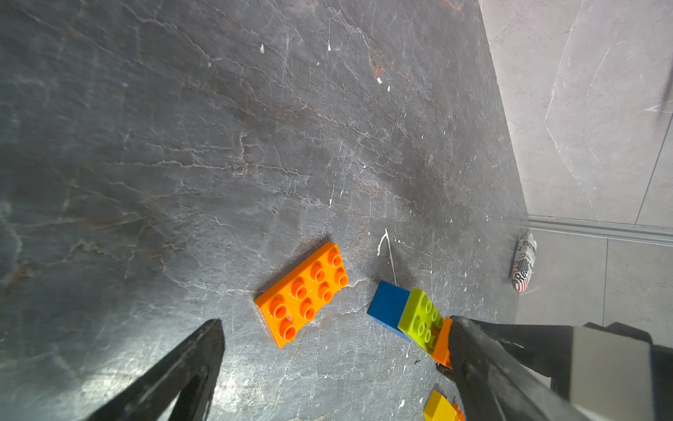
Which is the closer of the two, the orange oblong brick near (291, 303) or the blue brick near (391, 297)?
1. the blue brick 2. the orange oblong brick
2
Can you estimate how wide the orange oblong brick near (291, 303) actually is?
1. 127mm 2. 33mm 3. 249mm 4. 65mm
2
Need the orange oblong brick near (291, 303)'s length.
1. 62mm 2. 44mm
1
